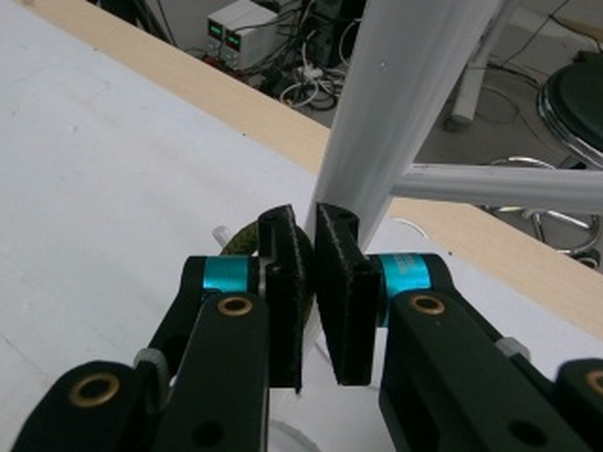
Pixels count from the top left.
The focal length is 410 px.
The estimated depth of point (485, 181) from the camera is 8 centimeters.
Seen from the camera, the post at (409, 93) lies at a depth of 7 centimeters.
Point (130, 251) has a depth from the camera of 28 centimeters.
